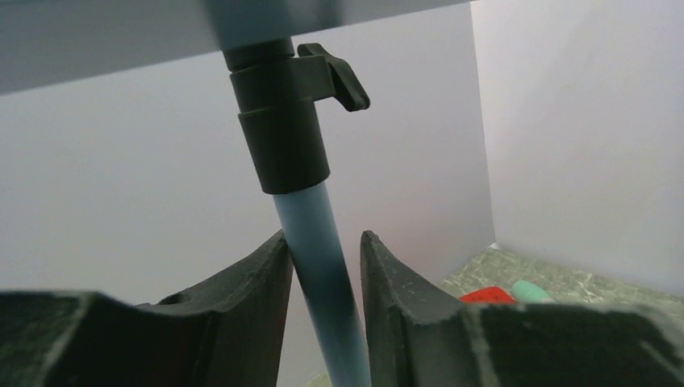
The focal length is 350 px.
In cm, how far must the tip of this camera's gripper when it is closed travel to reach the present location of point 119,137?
34.4

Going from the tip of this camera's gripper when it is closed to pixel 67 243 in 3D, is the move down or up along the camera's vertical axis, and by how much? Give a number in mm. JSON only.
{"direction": "down", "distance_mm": 33}

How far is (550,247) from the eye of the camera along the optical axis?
2.431ft

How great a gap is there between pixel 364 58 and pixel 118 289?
1.547ft

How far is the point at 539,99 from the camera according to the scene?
657 mm

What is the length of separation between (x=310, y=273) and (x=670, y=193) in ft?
2.24

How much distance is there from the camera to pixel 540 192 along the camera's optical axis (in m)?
0.72

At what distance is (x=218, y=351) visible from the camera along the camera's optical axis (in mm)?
61

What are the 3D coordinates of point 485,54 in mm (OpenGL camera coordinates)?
(297, 290, -709)

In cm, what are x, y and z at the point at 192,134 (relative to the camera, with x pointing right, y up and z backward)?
(-18.1, 7.5, -42.3)

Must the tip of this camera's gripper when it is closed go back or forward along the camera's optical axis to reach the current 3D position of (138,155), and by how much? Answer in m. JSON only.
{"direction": "forward", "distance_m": 0.244}

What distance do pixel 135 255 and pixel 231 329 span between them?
1.320ft

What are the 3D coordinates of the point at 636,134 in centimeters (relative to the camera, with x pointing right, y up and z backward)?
(47.9, 10.0, -55.7)

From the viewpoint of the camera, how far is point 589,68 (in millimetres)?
577

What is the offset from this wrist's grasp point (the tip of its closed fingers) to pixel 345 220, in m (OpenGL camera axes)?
(0.014, -0.023, -0.428)

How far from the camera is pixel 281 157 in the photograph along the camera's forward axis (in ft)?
0.36

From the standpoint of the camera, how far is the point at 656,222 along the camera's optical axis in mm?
577

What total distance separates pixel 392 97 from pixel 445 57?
164 mm

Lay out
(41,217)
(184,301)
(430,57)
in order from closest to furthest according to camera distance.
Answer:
(184,301), (41,217), (430,57)

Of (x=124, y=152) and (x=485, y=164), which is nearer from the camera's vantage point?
(x=124, y=152)

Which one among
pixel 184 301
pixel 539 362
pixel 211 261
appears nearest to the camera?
pixel 539 362

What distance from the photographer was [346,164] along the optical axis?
0.57 meters

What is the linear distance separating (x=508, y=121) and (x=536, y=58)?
130 mm

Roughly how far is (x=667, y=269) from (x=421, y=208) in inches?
16.63

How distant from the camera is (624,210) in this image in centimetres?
60.6

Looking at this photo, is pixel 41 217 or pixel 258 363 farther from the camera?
pixel 41 217
